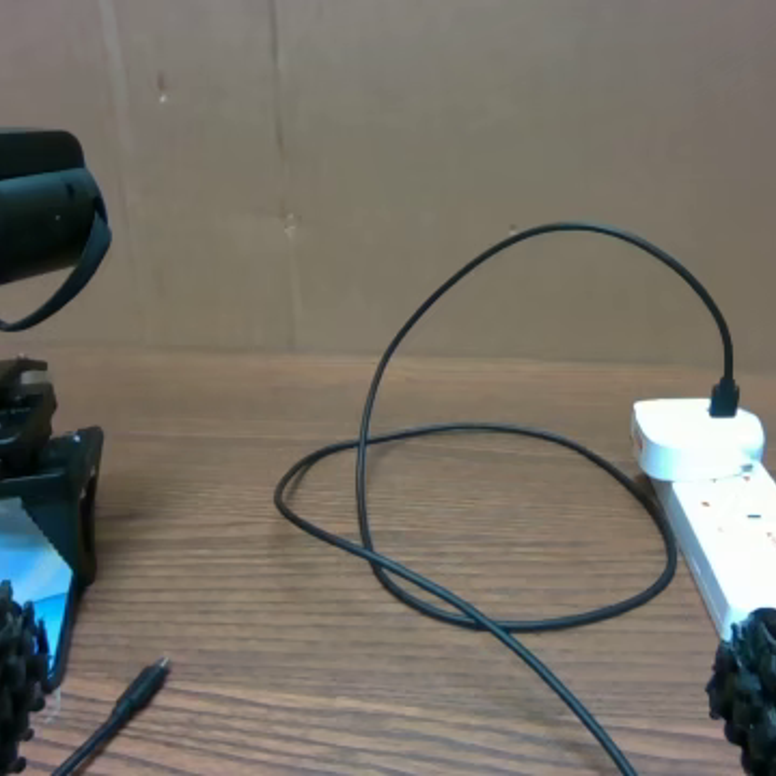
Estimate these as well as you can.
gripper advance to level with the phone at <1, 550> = 216 mm
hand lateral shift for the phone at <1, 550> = Left: 206 mm
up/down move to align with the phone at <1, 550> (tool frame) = Down: 154 mm
